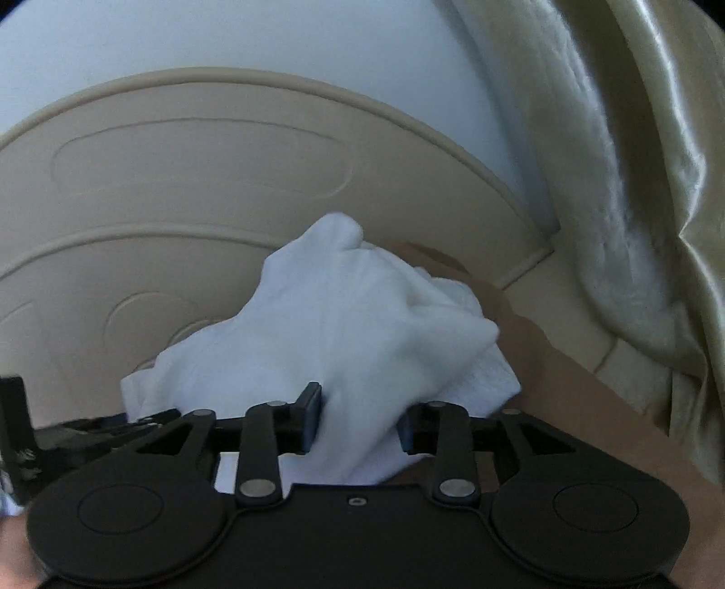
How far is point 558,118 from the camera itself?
0.295 metres

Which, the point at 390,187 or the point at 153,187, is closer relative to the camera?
the point at 153,187

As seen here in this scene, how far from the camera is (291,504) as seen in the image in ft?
0.171

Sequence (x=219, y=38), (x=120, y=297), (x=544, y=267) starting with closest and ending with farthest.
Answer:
(x=219, y=38) → (x=120, y=297) → (x=544, y=267)

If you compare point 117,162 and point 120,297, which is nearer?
point 117,162

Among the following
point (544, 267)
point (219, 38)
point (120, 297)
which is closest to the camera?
point (219, 38)

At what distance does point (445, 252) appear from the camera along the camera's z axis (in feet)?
1.575

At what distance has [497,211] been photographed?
479 mm

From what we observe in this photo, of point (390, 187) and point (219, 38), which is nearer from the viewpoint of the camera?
point (219, 38)

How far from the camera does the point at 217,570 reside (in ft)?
0.113

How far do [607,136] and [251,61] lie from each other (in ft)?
1.372

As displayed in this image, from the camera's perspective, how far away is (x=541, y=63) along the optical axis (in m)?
0.252

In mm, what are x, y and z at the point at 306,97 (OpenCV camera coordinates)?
(-50, -251, 333)

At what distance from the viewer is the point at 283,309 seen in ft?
0.599

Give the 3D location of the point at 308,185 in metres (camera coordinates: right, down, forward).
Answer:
(-0.050, -0.153, 0.383)

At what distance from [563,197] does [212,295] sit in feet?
1.637

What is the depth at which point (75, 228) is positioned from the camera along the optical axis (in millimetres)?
308

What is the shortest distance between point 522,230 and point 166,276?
0.558 m

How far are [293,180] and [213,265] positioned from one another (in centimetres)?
14.5

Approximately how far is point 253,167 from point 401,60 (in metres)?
0.245

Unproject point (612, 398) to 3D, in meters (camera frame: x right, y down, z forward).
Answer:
(0.148, 0.049, 0.139)

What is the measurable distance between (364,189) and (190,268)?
24.2 cm

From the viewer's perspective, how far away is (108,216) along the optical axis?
0.320 metres
